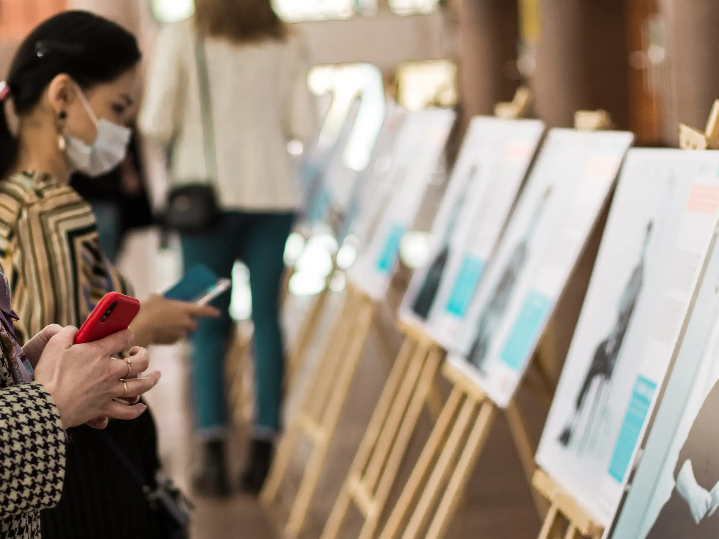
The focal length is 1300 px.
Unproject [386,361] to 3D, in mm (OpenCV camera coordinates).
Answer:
(113, 395, 5622)

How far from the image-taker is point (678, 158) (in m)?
2.11

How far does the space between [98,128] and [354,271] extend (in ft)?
6.75

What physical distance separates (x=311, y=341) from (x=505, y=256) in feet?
11.7

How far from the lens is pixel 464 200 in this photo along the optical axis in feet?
11.1

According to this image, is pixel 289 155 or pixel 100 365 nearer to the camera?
pixel 100 365

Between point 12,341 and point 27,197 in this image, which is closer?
point 12,341

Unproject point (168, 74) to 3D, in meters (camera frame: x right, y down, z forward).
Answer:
(-0.63, -0.65, 4.25)

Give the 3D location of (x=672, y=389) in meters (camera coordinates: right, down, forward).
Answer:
(0.42, 0.16, 1.81)

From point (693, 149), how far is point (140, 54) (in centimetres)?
104

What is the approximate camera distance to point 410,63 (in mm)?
16867

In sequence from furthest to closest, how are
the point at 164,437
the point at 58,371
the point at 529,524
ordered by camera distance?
the point at 164,437 → the point at 529,524 → the point at 58,371

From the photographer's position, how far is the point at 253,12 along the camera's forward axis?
166 inches

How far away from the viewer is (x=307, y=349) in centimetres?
656

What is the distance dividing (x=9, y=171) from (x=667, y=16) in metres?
6.28

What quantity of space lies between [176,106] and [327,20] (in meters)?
12.9

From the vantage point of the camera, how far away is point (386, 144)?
485 cm

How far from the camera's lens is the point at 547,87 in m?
11.4

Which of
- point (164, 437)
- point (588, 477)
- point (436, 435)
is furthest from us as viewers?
point (164, 437)

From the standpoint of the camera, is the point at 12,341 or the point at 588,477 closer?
the point at 12,341

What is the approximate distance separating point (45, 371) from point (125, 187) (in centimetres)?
342

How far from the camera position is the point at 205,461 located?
4329mm

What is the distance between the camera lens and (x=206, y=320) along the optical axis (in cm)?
412
